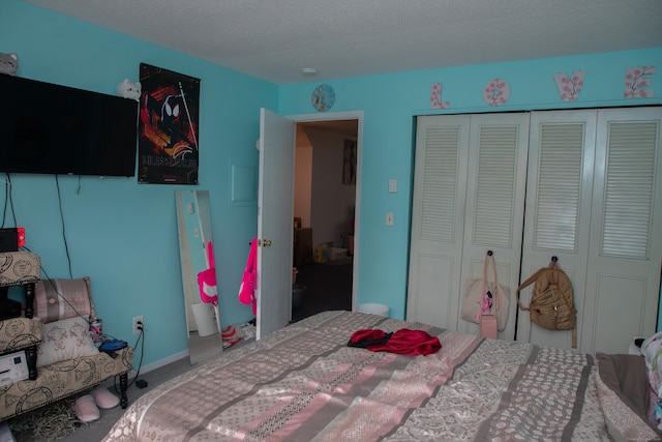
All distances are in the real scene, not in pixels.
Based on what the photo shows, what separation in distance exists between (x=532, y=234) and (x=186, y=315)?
8.83 ft

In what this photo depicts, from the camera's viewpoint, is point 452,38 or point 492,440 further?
point 452,38

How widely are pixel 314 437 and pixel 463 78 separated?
118 inches

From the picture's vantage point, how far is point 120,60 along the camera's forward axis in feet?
9.71

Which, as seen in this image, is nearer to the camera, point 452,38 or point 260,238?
point 452,38

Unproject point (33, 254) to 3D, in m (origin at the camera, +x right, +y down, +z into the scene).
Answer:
(-1.49, 0.17, 2.25)

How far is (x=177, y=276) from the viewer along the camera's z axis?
346 centimetres

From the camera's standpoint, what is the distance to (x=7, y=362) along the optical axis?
84.9 inches

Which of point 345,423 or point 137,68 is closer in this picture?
point 345,423

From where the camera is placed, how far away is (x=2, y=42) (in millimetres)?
2363

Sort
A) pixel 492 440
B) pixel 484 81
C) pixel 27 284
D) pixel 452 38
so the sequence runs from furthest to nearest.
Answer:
pixel 484 81 > pixel 452 38 > pixel 27 284 > pixel 492 440

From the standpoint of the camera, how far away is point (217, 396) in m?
1.59

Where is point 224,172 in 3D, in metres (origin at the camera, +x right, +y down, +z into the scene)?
(-0.90, -0.41, 3.82)

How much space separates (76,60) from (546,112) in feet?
10.4

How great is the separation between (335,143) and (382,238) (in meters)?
4.63

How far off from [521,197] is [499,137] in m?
0.49

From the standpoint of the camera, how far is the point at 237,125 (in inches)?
154

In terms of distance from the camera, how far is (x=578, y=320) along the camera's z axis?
3197 mm

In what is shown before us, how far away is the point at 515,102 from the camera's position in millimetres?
3332

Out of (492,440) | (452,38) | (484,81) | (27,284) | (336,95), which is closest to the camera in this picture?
(492,440)

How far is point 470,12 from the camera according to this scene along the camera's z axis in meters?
2.45

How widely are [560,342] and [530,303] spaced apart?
34 cm

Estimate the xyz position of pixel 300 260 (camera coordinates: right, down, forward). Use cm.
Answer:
(-50, 64, 735)
